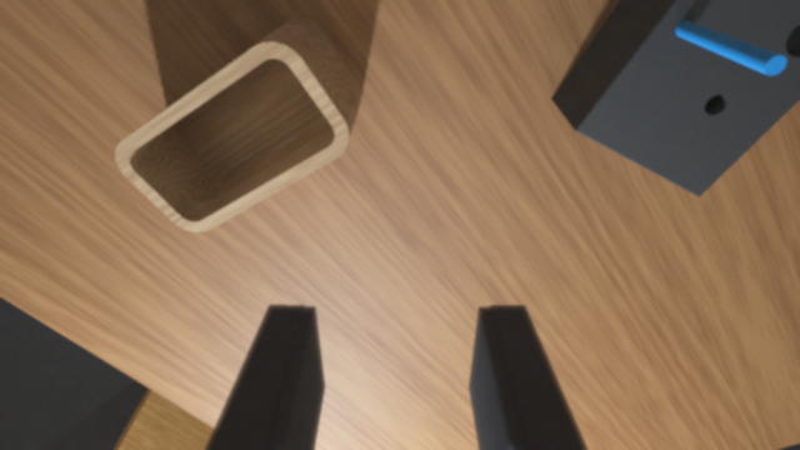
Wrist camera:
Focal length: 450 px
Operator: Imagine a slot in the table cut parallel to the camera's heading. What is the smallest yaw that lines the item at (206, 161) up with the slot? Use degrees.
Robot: 56
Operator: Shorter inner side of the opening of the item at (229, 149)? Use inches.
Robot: 1.5
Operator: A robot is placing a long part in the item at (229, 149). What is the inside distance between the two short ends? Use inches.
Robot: 3.2
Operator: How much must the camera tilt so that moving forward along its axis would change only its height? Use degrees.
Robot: 34
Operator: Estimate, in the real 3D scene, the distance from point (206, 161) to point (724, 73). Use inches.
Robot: 8.9
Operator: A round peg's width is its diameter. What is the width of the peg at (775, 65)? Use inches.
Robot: 0.2
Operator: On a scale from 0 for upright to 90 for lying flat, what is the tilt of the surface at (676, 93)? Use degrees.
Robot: 90
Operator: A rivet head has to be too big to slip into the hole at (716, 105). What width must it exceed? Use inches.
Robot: 0.3
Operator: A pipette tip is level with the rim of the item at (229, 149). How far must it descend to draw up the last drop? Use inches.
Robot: 1.6
